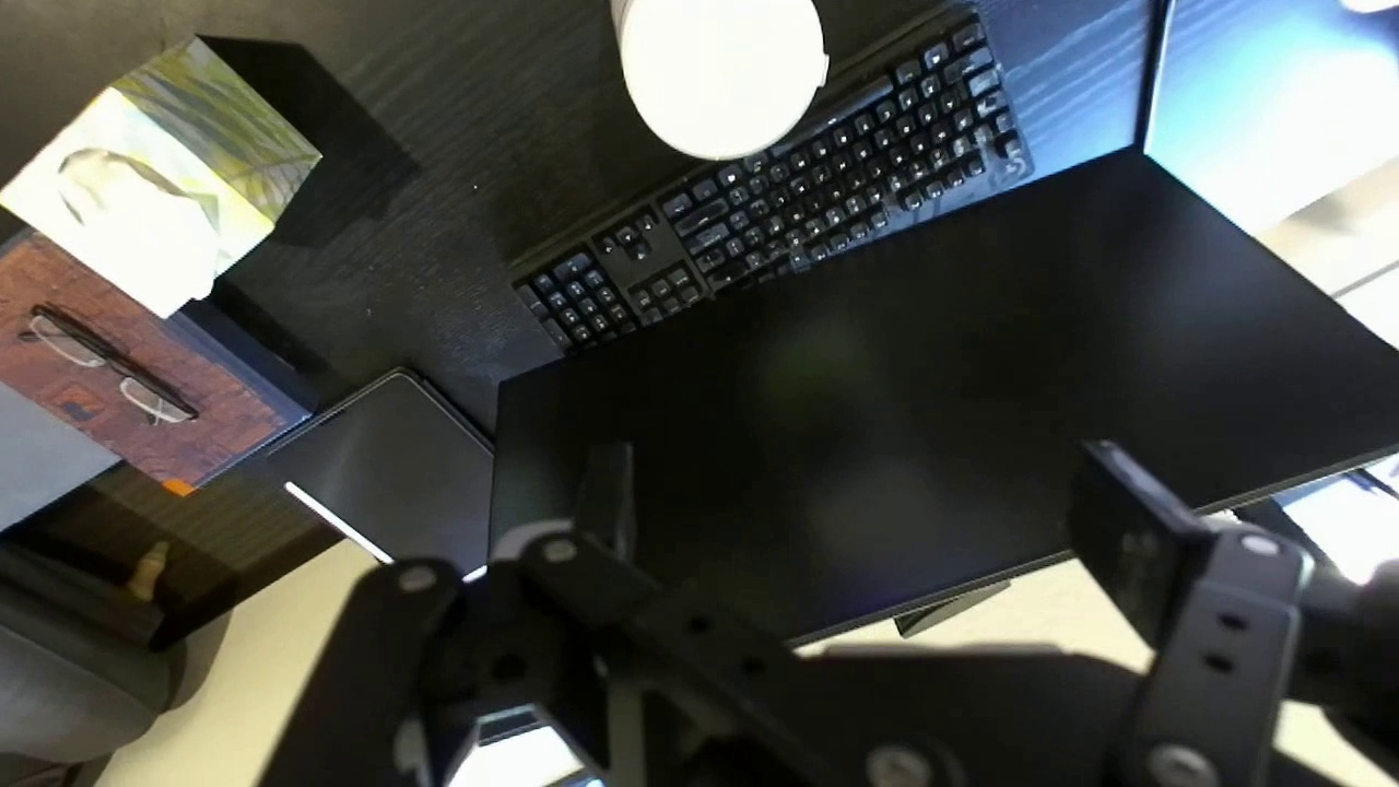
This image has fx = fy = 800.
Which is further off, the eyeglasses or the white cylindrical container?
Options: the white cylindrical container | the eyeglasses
the eyeglasses
